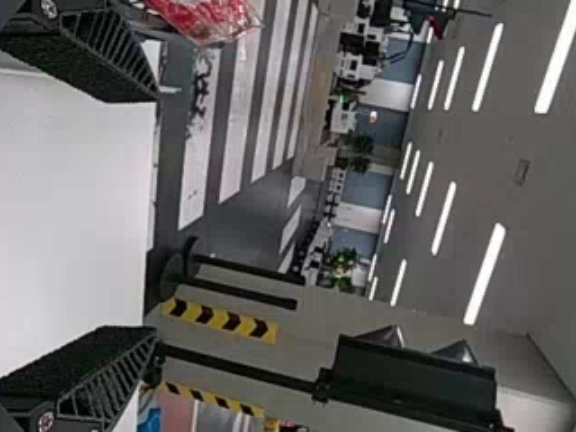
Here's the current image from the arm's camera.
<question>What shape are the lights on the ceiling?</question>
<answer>Long, thin strips</answer>
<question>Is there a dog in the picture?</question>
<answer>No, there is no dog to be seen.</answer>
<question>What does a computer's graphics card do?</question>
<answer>It produces the images that are shown on the screen.</answer>
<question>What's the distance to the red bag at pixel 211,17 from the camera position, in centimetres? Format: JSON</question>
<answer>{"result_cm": 30}</answer>
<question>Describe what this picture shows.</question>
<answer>It's a sideways view of a large indoor room with striped floor markings, desks and plants in the background, strip lights on the ceiling, and black gripper fingers at the left edge.</answer>
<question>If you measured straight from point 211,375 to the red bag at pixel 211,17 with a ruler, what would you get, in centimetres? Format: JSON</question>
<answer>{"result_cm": 279}</answer>
